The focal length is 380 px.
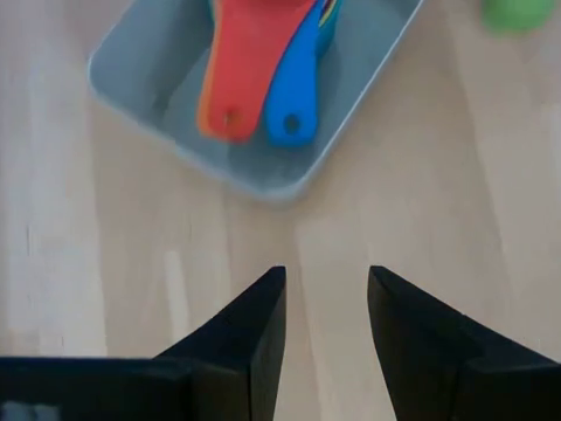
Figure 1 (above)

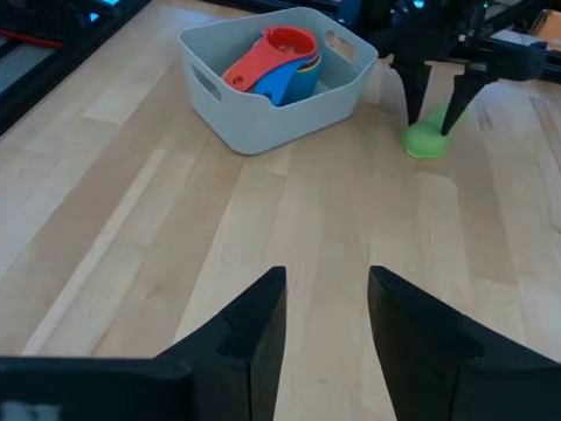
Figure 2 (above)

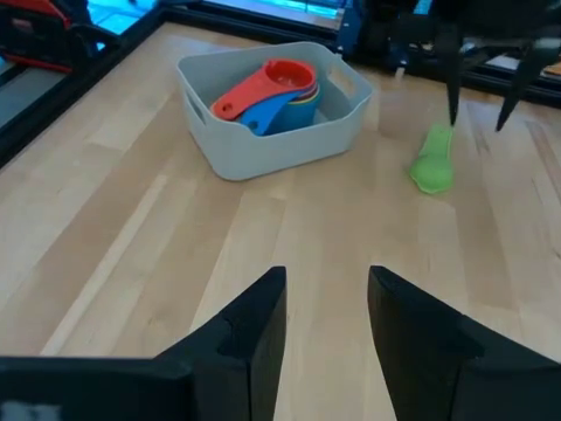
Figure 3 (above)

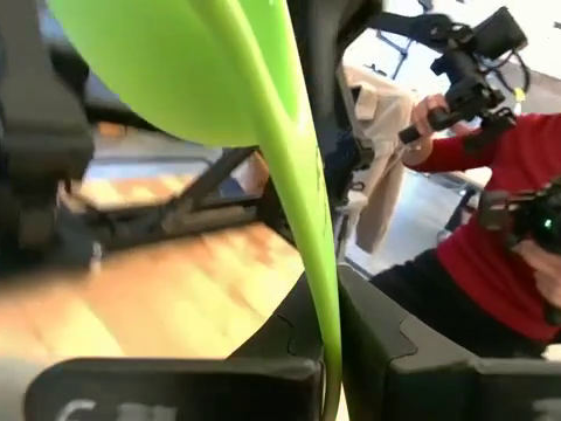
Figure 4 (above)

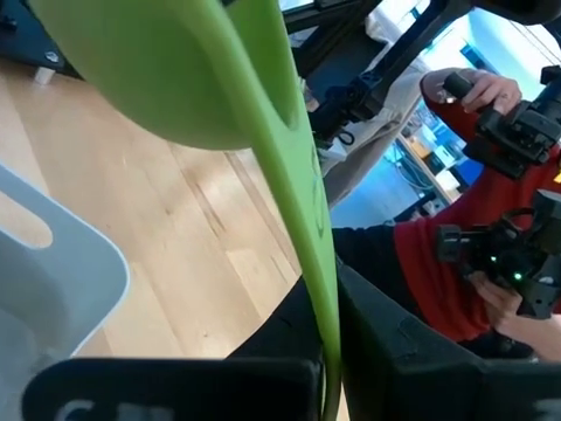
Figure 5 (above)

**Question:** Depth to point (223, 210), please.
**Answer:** about 41.5 cm

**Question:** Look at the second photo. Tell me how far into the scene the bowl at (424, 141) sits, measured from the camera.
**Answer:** about 44.2 cm

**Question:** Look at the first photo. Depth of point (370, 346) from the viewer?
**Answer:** about 25.0 cm

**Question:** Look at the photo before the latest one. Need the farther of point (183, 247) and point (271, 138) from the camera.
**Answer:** point (183, 247)

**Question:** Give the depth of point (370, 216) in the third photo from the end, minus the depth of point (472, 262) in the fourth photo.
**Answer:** -40.1 cm

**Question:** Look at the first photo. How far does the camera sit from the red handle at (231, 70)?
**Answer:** about 21.7 cm

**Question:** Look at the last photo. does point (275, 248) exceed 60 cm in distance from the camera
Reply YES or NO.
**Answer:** NO

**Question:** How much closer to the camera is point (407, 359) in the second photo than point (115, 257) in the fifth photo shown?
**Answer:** 10.0 cm

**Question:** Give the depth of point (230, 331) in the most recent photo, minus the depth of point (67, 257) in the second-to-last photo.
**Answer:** -6.7 cm

